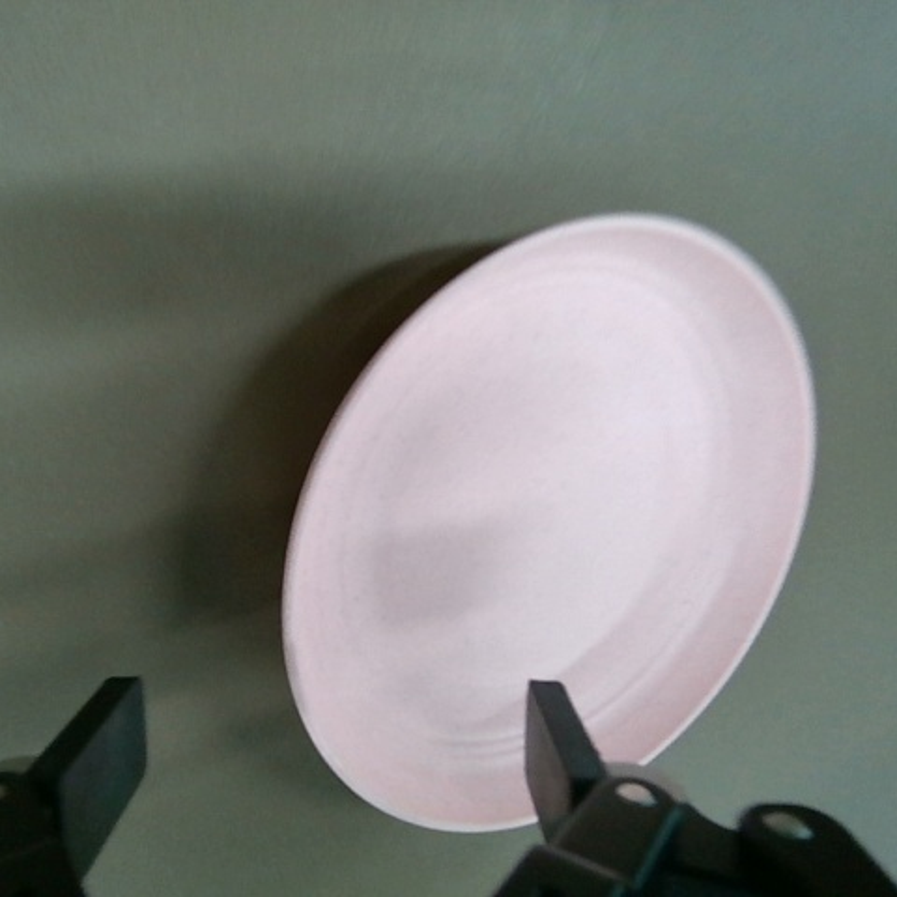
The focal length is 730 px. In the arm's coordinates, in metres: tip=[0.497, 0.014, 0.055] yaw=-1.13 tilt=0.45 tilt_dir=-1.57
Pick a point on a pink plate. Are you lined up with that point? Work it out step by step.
Pink plate: at (557, 486)
Where the gripper would land: (293, 663)
Offset right in the image ≈ 0.102 m
Offset up in the image ≈ 0.027 m
Image right, in the arm's axes = (cos(yaw), sin(yaw)) = (cos(-1.13), sin(-1.13)) = (0.427, -0.904)
Image up, in the arm's axes = (-sin(yaw), cos(yaw)) = (0.904, 0.427)
Move = offset right × image right + offset up × image up = 0.102 × (0.427, -0.904) + 0.027 × (0.904, 0.427) = (0.068, -0.081) m
Goal = tip + move = (0.497, 0.014) + (0.068, -0.081) = (0.565, -0.067) m
Length of the move = √(0.068² + (-0.081)²) = 0.106 m
Lined up (within 0.02 m)? 0.106 ≥ 0.02, so no
